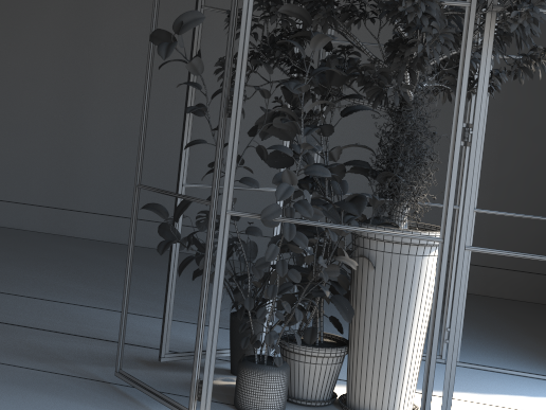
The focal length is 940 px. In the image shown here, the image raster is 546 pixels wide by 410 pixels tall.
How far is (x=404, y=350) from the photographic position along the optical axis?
17.5 feet

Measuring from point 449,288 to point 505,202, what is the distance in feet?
11.4

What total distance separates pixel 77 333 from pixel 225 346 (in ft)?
3.41

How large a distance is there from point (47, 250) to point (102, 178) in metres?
1.40

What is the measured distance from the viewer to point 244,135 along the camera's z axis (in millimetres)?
10668

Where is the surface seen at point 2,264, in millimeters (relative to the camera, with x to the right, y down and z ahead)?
(-2560, 558, 8920)

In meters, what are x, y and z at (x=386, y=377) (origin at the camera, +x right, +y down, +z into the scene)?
(0.64, 0.97, 5.33)

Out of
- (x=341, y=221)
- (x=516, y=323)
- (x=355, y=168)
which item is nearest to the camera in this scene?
(x=341, y=221)

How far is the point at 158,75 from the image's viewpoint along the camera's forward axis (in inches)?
428

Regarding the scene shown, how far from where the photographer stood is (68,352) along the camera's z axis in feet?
20.0

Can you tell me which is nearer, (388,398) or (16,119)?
(388,398)

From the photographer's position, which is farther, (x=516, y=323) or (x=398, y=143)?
(x=516, y=323)

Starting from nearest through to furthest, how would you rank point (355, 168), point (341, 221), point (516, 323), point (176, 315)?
1. point (341, 221)
2. point (355, 168)
3. point (176, 315)
4. point (516, 323)

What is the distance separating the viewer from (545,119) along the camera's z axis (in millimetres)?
9931

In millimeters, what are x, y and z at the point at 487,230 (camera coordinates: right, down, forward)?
(2305, 270, 10136)

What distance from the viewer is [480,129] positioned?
14.4ft

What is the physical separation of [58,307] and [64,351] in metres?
1.29

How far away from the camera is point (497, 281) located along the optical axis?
33.3 ft

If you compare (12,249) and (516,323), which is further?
(12,249)

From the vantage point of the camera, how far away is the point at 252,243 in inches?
248

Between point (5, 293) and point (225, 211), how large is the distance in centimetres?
358

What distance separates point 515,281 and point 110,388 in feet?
19.2

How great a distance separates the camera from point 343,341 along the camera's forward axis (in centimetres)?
568
